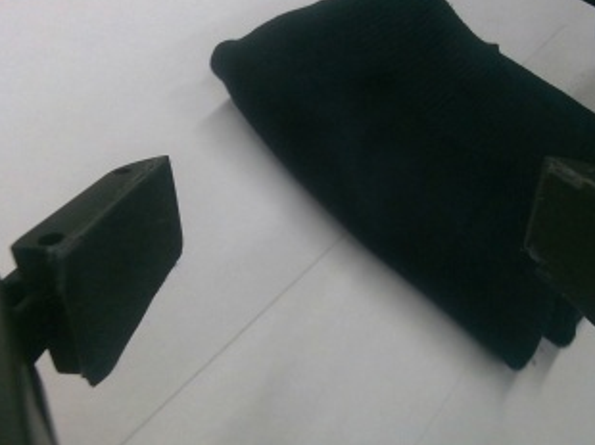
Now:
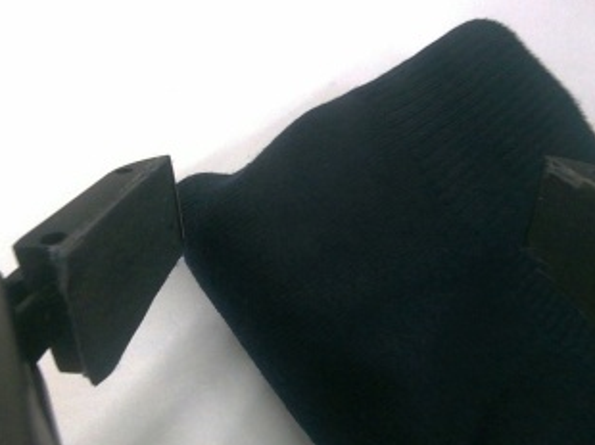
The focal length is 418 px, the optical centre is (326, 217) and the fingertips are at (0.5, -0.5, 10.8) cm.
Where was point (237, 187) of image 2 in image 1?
[248, 49]
